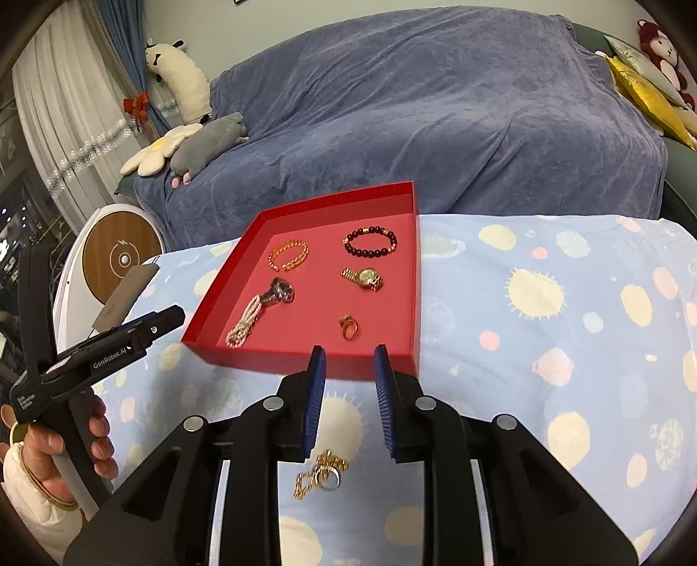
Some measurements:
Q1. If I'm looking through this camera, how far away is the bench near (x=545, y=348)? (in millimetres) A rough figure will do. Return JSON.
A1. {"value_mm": 178}

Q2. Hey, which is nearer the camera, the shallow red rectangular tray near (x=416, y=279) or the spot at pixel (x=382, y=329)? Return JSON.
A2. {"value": "shallow red rectangular tray near (x=416, y=279)"}

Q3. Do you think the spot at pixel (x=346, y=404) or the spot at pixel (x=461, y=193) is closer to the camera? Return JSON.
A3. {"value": "spot at pixel (x=346, y=404)"}

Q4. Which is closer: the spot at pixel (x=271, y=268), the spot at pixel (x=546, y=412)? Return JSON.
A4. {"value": "spot at pixel (x=546, y=412)"}

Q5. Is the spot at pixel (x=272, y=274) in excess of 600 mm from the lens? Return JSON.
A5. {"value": false}

